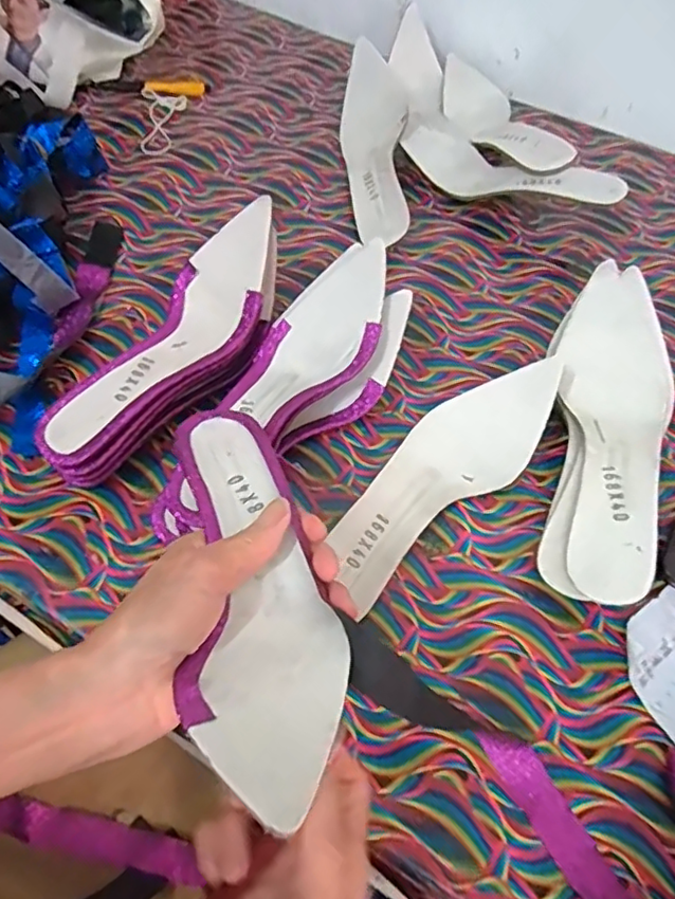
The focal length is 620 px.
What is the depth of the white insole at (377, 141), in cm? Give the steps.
Opposite edges: (364, 38), (369, 242)
Real span ≈ 20.7 cm
Apparent span = √((369 − 364)² + (242 − 38)²) = 204 px
Distance = focal length × real span / apparent span = 620 × 20.7 / 204 = 62.9 cm
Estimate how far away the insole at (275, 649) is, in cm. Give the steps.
Opposite edges: (262, 432), (262, 824)
Real span ≈ 19.8 cm
Apparent span = 824 − 432 = 392 px
Distance = focal length × real span / apparent span = 620 × 19.8 / 392 = 31.3 cm
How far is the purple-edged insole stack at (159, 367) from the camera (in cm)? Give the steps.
Opposite edges: (272, 206), (42, 455)
Real span ≈ 25.7 cm
Apparent span = √((272 − 42)² + (455 − 206)²) = 339 px
Distance = focal length × real span / apparent span = 620 × 25.7 / 339 = 47.0 cm
